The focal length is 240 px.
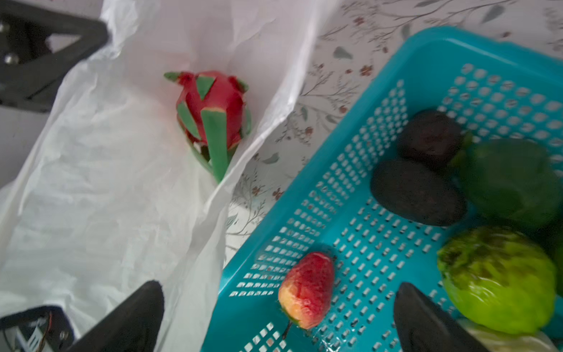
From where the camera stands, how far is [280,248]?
9.96 inches

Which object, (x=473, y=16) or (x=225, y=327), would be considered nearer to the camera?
(x=225, y=327)

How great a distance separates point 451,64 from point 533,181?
0.358ft

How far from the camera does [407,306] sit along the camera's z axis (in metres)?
0.090

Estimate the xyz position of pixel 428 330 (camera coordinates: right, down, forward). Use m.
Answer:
(0.046, 0.045, 0.079)

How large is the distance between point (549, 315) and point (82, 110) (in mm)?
378

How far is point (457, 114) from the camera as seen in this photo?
0.807 ft

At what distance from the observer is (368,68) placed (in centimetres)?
33.4

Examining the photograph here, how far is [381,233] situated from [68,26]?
0.343 meters

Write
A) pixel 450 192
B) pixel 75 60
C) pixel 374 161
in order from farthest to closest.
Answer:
pixel 374 161
pixel 450 192
pixel 75 60

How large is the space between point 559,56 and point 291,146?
1.026 ft

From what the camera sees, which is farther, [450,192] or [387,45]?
[387,45]

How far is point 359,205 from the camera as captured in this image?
298 mm

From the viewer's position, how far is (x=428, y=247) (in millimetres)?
267

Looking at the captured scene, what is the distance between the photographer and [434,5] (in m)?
0.320

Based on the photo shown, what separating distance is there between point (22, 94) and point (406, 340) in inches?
10.89

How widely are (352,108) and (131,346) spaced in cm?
20.9

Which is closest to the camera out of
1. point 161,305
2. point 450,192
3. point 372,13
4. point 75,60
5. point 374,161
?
point 161,305

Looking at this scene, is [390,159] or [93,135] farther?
[390,159]

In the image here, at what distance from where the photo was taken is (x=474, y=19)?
0.982 feet

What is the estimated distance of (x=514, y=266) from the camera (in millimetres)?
185

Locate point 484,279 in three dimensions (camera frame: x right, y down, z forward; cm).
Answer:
(15.5, 7.3, 19.1)

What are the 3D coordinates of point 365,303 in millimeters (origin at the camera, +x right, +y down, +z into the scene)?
(92, 129, 274)
